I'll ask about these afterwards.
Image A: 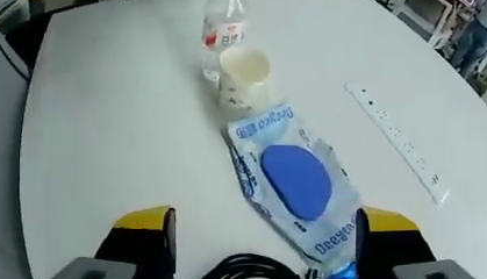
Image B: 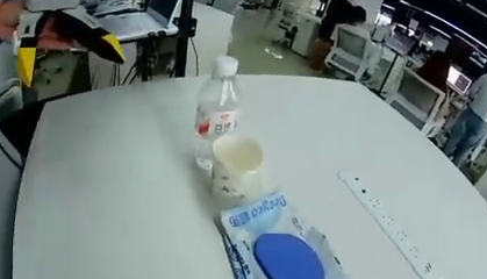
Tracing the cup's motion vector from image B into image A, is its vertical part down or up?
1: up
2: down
1: up
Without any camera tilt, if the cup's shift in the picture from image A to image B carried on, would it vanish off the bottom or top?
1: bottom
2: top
1: bottom
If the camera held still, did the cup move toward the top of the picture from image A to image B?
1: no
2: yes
1: no
